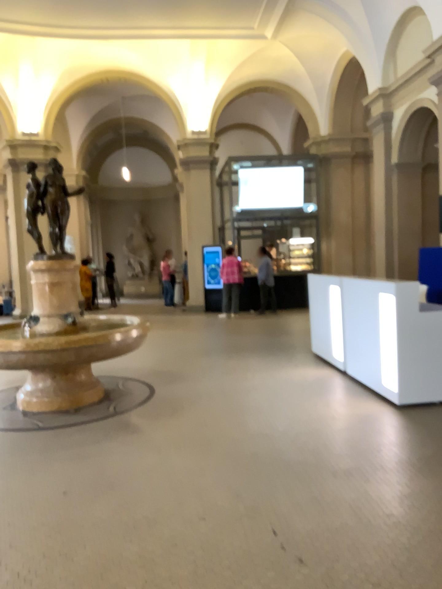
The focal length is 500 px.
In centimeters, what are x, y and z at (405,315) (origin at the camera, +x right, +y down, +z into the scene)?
(164, 20, 445)

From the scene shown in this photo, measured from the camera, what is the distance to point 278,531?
2600 millimetres

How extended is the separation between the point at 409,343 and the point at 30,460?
3306 mm

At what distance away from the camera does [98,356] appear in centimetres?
466

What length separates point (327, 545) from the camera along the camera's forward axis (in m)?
2.46

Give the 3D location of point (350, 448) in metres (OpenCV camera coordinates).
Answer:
(0.95, 1.15, 3.67)

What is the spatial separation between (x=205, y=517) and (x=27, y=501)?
1.13 m

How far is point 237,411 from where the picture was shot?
15.2ft

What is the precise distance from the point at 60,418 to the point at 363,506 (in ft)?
9.37

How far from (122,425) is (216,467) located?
1.25 m

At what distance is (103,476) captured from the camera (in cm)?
335

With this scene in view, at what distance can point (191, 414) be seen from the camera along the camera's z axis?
4625 millimetres

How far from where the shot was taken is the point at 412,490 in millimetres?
3006

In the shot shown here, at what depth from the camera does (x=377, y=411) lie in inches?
176

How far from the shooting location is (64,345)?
4711 millimetres

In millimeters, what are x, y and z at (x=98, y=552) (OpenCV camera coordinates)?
(-614, 1297, 2482)
